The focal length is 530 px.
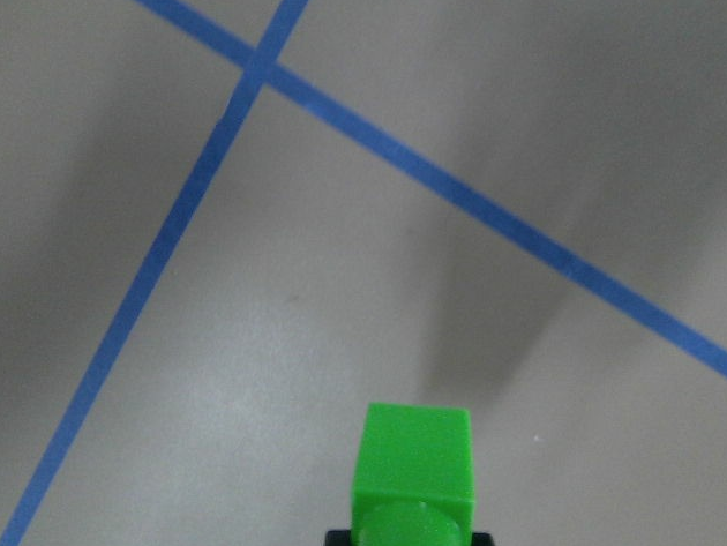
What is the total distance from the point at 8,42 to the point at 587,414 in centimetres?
30.8

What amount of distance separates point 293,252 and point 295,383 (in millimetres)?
63

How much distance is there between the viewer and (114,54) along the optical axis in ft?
0.755

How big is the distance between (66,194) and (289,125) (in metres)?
0.108

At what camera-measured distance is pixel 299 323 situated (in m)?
0.249

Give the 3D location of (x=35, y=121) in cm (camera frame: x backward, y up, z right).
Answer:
(-23.8, 6.8, -14.7)

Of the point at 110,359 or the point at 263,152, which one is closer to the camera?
the point at 263,152

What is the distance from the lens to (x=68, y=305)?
25.3cm

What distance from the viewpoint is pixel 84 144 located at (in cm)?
23.8

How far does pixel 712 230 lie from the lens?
22.8cm

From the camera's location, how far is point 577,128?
0.734ft

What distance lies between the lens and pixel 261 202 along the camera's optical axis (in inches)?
9.39

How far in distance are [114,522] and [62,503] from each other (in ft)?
0.093

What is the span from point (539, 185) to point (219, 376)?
171 millimetres

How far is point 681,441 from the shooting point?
0.805 feet

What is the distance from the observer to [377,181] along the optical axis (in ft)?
0.765

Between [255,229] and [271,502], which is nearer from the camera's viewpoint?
[255,229]

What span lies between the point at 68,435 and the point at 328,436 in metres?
0.130

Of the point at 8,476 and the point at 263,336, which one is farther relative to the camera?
the point at 8,476

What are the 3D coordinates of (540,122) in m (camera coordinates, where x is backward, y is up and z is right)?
(-0.224, 0.063, 0.075)

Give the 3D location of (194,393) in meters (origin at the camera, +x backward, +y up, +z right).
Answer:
(-0.258, -0.058, -0.082)
